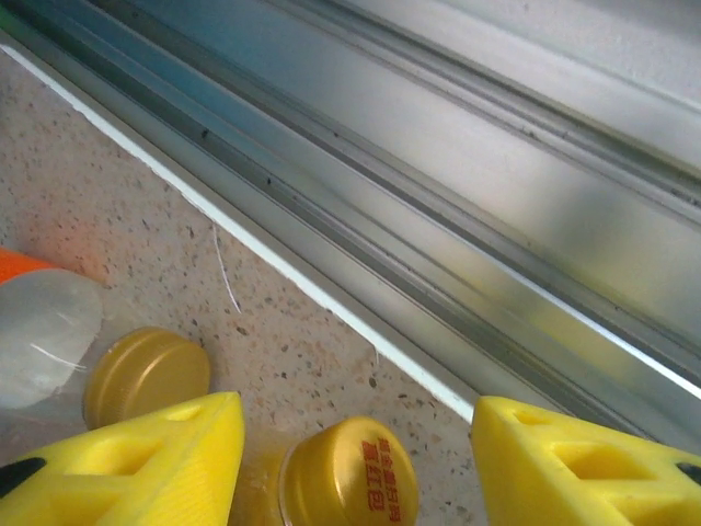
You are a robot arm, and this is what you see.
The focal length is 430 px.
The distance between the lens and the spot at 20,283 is 6.3 inches.
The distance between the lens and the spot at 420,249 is 4.7 inches.
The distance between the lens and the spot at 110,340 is 7.0 inches.
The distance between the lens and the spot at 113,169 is 7.0 inches.
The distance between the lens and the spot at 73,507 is 2.3 inches.
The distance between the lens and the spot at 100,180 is 7.2 inches.
